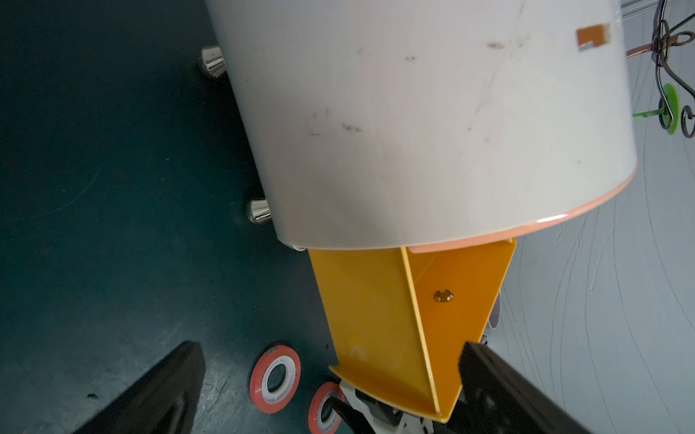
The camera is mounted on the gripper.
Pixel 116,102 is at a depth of 17 cm.
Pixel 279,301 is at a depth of 27 cm.
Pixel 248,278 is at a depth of 25 cm.
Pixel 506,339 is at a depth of 76 cm.
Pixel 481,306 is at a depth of 22 cm.
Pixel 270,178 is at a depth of 16 cm.
